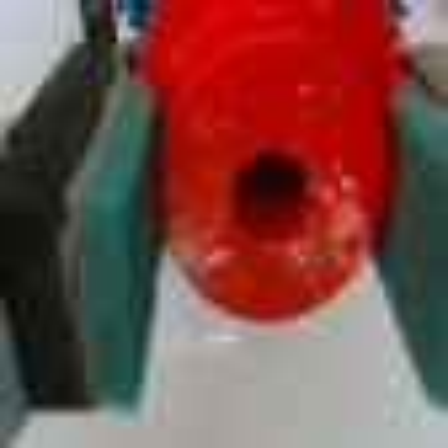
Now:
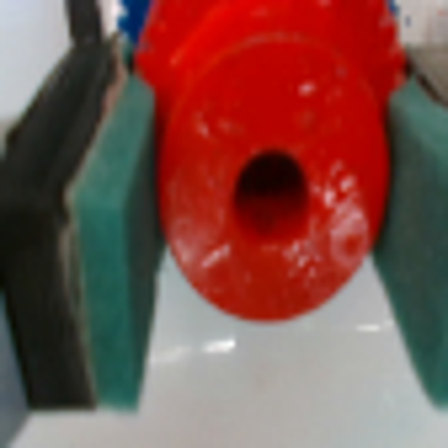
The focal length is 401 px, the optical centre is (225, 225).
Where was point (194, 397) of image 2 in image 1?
[195, 392]
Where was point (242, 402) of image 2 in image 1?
[243, 397]
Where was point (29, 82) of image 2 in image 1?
[29, 80]
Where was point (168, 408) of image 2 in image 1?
[169, 403]
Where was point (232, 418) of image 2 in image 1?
[232, 413]
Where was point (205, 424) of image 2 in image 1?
[206, 419]
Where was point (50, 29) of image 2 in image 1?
[51, 27]
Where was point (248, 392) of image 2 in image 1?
[248, 386]
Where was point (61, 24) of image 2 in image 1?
[62, 22]
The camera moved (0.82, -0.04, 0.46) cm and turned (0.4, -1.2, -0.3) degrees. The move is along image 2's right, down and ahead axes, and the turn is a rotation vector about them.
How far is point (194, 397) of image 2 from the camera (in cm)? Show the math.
Same point in image 1: (195, 392)
Lens distortion: too large to triangulate
Depth by eye ≈ 40.5 cm
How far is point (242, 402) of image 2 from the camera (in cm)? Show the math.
Same point in image 1: (243, 397)
Lens distortion: too large to triangulate
Depth by eye ≈ 40.6 cm
